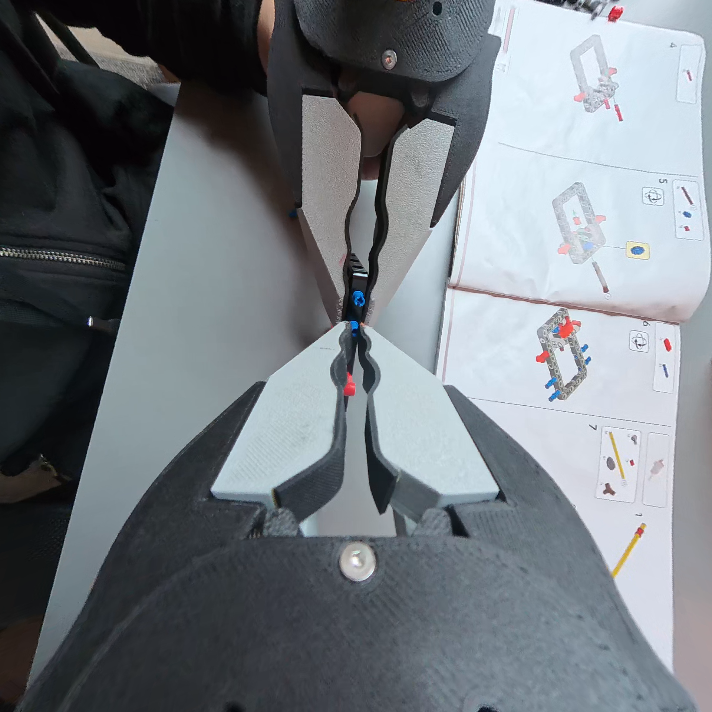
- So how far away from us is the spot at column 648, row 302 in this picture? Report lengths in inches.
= 9.1
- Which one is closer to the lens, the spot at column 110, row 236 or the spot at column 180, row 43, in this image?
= spot at column 180, row 43
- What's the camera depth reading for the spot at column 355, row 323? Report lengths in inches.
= 5.8
